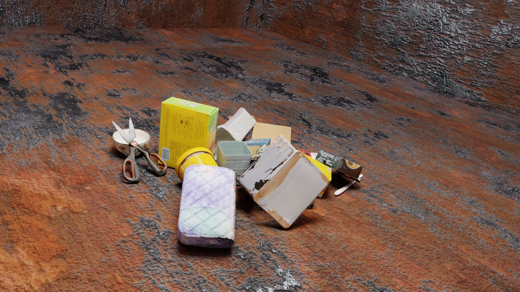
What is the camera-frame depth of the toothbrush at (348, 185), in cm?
121.6
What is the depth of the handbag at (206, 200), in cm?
89.8
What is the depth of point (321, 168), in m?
1.086
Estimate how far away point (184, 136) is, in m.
1.093
